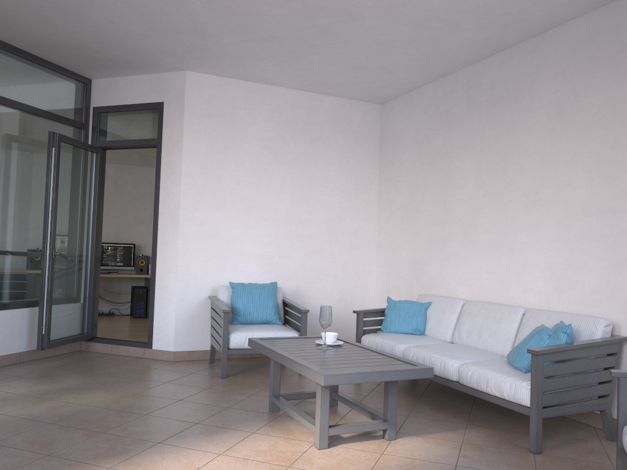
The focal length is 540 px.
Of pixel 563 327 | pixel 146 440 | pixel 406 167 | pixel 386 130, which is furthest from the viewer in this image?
pixel 386 130

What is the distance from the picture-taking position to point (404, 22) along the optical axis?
4.15 meters

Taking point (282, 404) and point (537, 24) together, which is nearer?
point (282, 404)

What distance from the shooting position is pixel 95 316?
19.2ft

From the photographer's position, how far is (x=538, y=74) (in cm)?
427

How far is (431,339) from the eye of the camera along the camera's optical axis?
183 inches

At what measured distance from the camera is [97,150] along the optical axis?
18.6 feet

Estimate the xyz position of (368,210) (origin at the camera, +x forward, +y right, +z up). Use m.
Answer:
(6.30, 0.64, 0.28)

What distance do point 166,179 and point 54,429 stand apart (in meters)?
2.82

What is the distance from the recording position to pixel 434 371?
13.0 ft

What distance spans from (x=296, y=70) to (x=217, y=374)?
298 centimetres

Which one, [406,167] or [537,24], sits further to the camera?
[406,167]

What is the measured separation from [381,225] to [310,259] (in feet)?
3.10

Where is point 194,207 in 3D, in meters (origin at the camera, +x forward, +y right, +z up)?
(5.46, -1.20, 0.28)

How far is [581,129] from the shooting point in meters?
3.89

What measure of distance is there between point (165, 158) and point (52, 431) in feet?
9.81

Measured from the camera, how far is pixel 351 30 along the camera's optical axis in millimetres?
4333

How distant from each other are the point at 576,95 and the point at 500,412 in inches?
93.3

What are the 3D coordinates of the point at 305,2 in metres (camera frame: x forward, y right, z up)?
(3.89, -0.05, 1.66)

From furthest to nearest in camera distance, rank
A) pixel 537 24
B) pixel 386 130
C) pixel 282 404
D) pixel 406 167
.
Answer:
pixel 386 130, pixel 406 167, pixel 537 24, pixel 282 404

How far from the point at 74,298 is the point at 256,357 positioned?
6.33 feet

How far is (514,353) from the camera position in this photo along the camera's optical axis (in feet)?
11.6

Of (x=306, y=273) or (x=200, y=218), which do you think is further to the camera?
(x=306, y=273)
